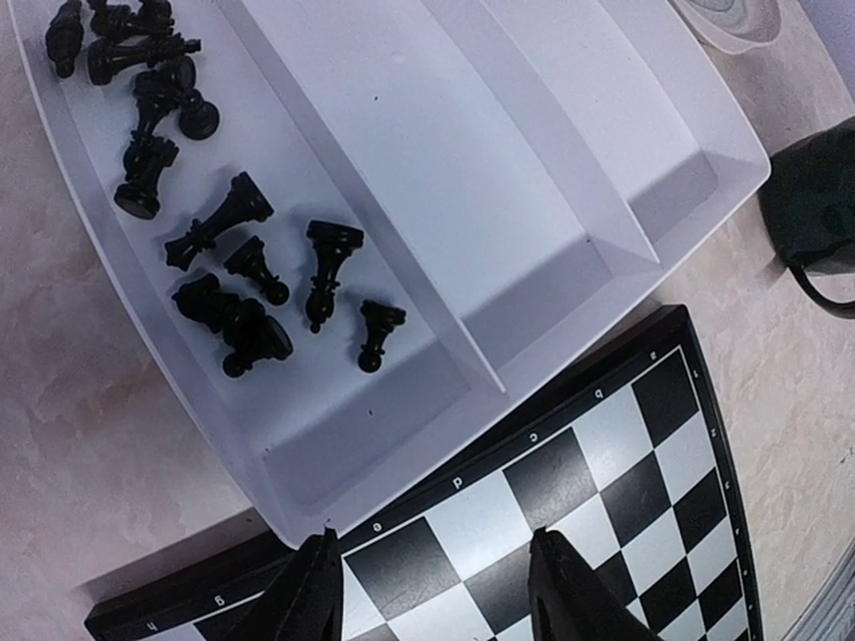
how far the black square at [405, 568] from gripper fingers
a) 2 cm
b) 4 cm
c) 7 cm
d) 1 cm

c

How far off is the dark green mug at [808, 192] from the fingertips in each gripper direction?
a) left: 21 cm; down: 7 cm; forward: 14 cm
b) right: 21 cm; up: 7 cm; forward: 14 cm
c) right: 21 cm; down: 7 cm; forward: 14 cm
d) left: 21 cm; up: 7 cm; forward: 14 cm

b

How far away is the white tray at [532, 156] from the hand's fingertips?
a) 16 cm
b) 28 cm
c) 51 cm

a

